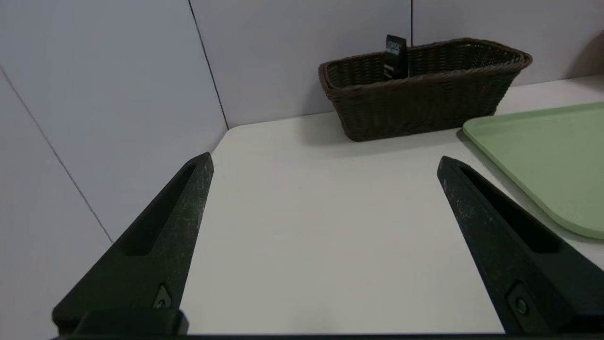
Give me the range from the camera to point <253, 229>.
35.5 cm
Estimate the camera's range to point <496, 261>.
8.5 cm
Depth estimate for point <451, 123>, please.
47.7 cm
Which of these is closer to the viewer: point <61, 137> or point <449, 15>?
point <61, 137>
